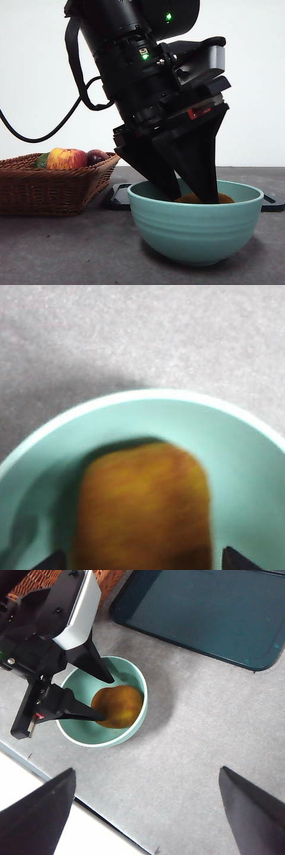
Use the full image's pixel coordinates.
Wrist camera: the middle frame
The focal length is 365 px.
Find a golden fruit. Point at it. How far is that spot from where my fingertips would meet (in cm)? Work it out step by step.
Where the fingertips would meet: pixel (148, 559), depth ≈ 12.3 cm
Golden fruit: pixel (141, 518), depth ≈ 12.0 cm
Ahead = object depth - fingertip depth = 12.0 - 12.3 = -0.3 cm
Right of the fingertips ≈ -0.2 cm
Down from the fingertips ≈ -1.4 cm
Total distance = √(ahead² + right² + down²) = √((-0.3)² + (-0.2)² + (-1.4)²) = 1.4 cm
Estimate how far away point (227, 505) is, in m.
0.15
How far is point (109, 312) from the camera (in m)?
0.17
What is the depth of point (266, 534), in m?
0.14
